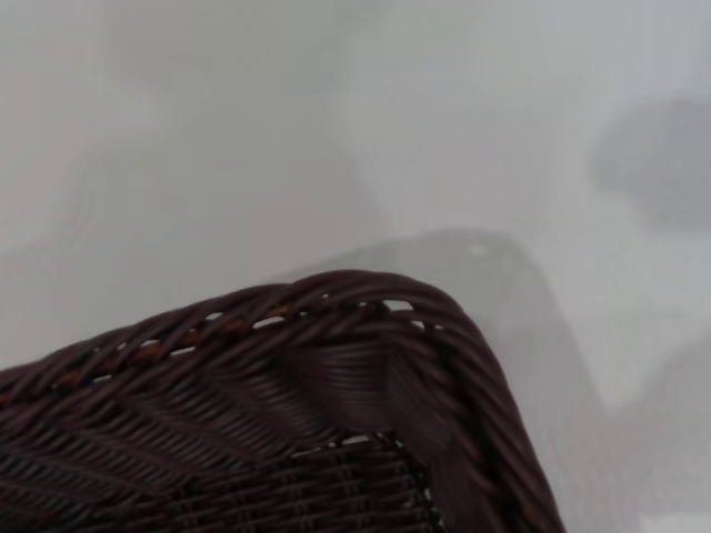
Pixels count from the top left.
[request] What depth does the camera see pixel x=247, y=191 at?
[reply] ~11.8 in
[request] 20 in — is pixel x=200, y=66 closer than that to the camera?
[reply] yep
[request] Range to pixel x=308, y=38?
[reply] ~12.1 in
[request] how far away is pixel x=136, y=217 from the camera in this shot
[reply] ~11.9 in
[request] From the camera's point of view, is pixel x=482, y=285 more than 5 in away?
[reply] yep
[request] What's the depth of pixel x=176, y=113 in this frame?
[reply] ~12.1 in
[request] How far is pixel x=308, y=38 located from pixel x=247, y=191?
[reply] ~3.0 in
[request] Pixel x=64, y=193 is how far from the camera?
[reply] ~12.1 in
